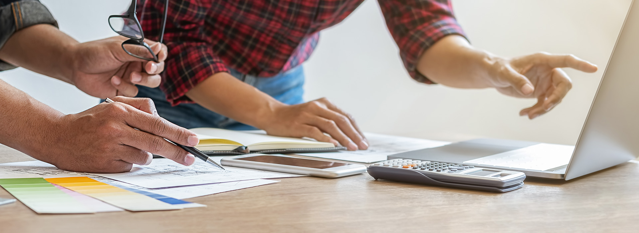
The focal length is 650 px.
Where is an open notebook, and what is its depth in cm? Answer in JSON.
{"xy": [254, 143], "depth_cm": 81.1}
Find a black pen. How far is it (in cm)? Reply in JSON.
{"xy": [190, 150], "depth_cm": 63.7}
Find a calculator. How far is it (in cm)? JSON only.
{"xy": [447, 175], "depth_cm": 60.0}
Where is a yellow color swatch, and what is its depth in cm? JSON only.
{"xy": [112, 194], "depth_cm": 53.3}
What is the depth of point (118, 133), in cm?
61.3
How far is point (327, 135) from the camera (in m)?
0.914
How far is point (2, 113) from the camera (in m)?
0.626
